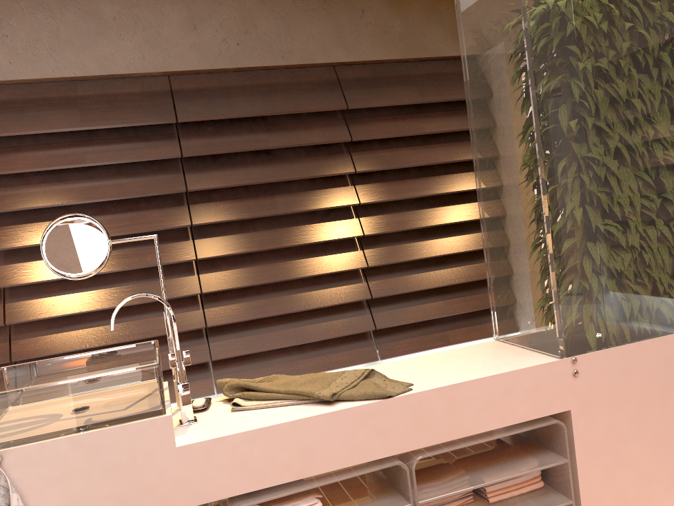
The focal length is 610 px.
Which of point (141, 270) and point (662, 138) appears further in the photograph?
point (141, 270)

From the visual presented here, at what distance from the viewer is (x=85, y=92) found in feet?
10.8

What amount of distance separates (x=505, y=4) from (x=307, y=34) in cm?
203

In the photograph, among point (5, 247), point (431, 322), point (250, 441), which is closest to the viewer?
point (250, 441)

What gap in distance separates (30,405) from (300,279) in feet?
7.63

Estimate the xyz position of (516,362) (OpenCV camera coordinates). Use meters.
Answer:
(0.52, 0.32, 1.78)

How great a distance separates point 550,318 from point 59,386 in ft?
4.26

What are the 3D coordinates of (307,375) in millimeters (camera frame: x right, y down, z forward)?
(-84, 350, 1754)

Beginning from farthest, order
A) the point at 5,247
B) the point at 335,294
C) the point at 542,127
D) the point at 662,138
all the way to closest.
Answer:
1. the point at 335,294
2. the point at 5,247
3. the point at 662,138
4. the point at 542,127

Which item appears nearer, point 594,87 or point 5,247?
point 594,87

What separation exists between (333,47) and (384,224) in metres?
1.10

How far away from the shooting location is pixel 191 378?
11.2 feet

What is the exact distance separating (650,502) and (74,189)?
2899 millimetres

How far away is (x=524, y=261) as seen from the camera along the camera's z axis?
1.84 m

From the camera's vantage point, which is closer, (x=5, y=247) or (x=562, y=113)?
(x=562, y=113)

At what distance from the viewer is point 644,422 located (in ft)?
6.03

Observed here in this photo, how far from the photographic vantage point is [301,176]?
138 inches

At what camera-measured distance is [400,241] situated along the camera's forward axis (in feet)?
12.4

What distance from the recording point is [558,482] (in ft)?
5.99

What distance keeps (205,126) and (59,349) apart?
143cm

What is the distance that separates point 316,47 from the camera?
3605mm

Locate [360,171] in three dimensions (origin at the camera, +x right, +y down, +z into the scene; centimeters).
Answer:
(14, -48, 363)

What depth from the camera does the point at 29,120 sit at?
3.13 metres
